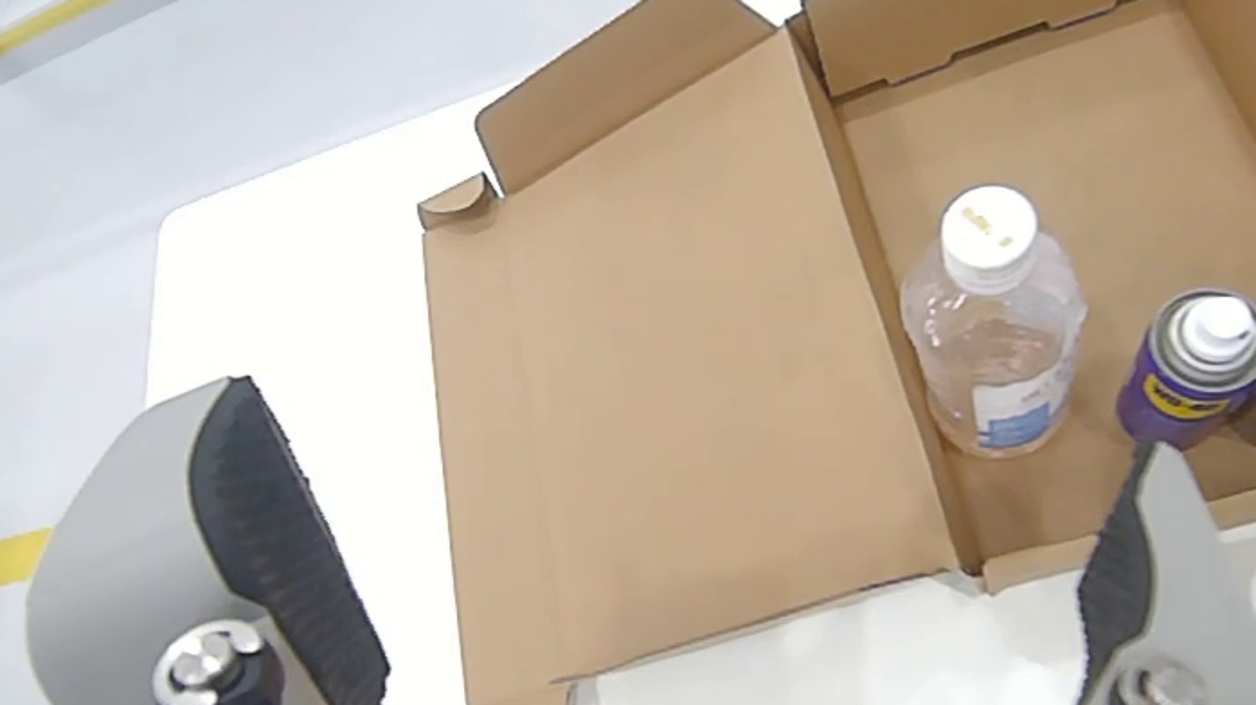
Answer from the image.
Query: In the image, should the spray can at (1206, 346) move up or down to reach the white cap at (990, 232)?
Result: up
Query: Considering the gripper fingers open to 20 millimetres, is the white cap at (990, 232) narrow enough to fit between them? Reply YES or NO.
Result: NO
Query: To reach the white cap at (990, 232), does the brown cardboard box at (679, 391) need to go left or right, judging by the image?
Result: right
Query: In terms of the image's left and right, which way does the spray can go to reach the brown cardboard box at (679, 391)?
Result: left
Query: Seen from the camera, does the brown cardboard box at (679, 391) appear closer or farther than the bottle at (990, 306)?
Result: farther
Query: In this photo, would you say the white cap at (990, 232) is down or up from the brown cardboard box at (679, 391)?
Result: up
